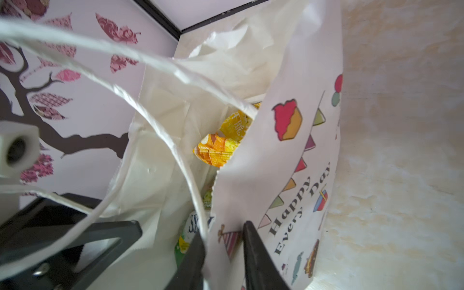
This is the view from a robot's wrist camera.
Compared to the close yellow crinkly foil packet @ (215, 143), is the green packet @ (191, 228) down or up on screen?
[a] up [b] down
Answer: [b] down
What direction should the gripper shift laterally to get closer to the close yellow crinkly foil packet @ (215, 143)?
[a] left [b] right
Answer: [a] left
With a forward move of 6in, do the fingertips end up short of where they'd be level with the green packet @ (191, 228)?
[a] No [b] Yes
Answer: [a] No
